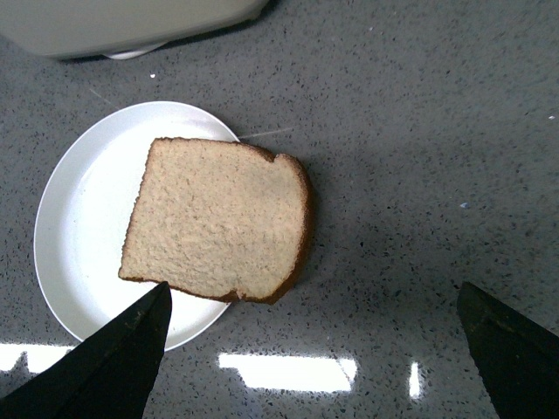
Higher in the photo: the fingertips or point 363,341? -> The fingertips.
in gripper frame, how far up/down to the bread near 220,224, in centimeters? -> Down by 4.8 centimetres.
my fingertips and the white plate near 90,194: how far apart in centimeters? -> 25.2 centimetres.
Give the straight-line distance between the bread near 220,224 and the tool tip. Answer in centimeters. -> 13.2 centimetres.
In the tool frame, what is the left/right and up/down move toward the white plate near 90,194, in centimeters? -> Left by 16.6 centimetres / down by 6.0 centimetres.
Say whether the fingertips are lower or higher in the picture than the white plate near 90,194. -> Lower.
